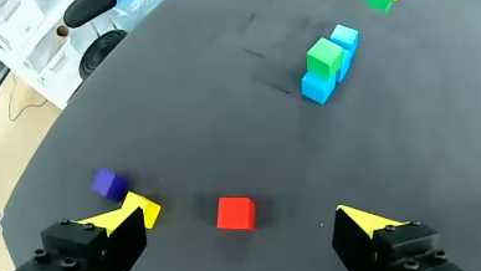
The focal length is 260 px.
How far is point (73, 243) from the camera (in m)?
0.06
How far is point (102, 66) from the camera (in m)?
0.43
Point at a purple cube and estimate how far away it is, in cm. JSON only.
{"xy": [111, 185], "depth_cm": 27.6}
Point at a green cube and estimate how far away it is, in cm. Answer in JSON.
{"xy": [323, 57], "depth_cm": 25.6}
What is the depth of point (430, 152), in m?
0.23
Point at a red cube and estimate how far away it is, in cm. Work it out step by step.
Position in the image: (235, 210)
Edge pixels: (218, 213), (254, 213)
Apparent size = 254 − 218 = 36 px
Actual size ≈ 3.4 cm
Depth = focal length × actual size / apparent size = 260 × 3.4 / 36 = 24.6 cm
